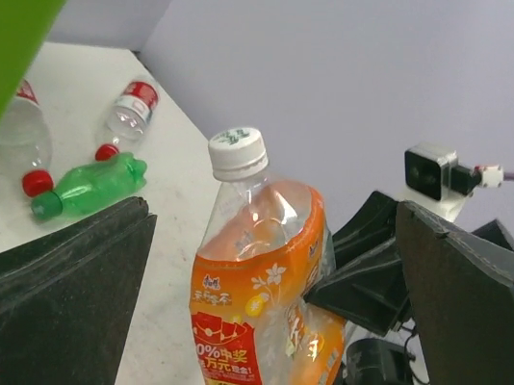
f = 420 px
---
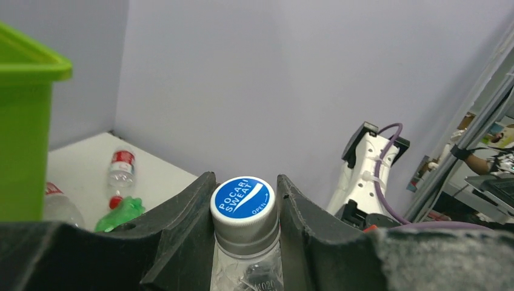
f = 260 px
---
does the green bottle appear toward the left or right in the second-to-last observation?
left
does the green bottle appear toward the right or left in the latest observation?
left
